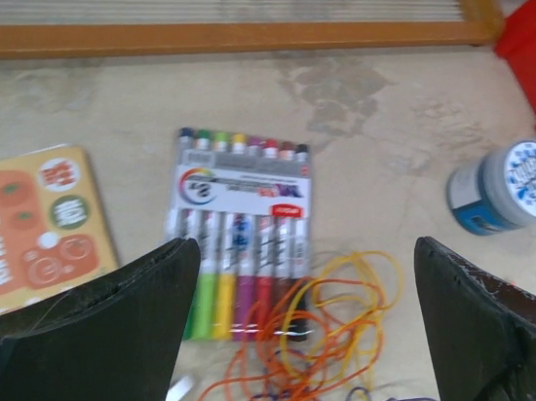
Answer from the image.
If a pointer landed on the marker pack at (244, 260) when it was meant for the orange notebook at (15, 221), which direction would correct it, right or left?
left

Starting at the marker pack at (244, 260) in the picture, which direction, right or left, leads horizontally to the orange notebook at (15, 221)?
left

